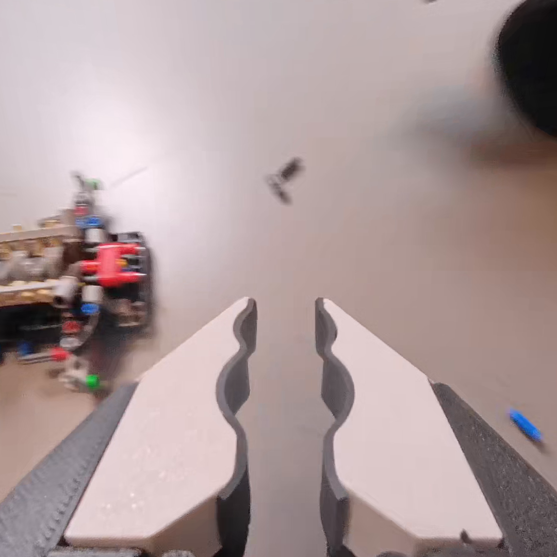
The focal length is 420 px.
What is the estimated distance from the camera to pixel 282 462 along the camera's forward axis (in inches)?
7.22

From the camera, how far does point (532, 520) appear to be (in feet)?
0.20

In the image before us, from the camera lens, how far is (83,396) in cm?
19.9

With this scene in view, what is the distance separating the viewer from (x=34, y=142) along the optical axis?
27.8 centimetres

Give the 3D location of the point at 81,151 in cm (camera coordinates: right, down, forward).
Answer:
(-12.0, -7.4, 27.5)

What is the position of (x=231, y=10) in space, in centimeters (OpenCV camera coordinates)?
(-3.3, -18.9, 33.9)

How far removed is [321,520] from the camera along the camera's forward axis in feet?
0.56

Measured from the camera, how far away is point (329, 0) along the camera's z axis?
0.34 m

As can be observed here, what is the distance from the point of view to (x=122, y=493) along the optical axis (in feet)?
0.21

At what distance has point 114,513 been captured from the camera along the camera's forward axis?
0.06 meters

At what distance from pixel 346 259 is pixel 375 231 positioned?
0.085 feet

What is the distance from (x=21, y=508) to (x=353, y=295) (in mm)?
185

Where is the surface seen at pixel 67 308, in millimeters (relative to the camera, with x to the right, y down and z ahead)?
(-96, 16, 194)

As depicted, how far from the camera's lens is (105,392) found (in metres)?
0.20
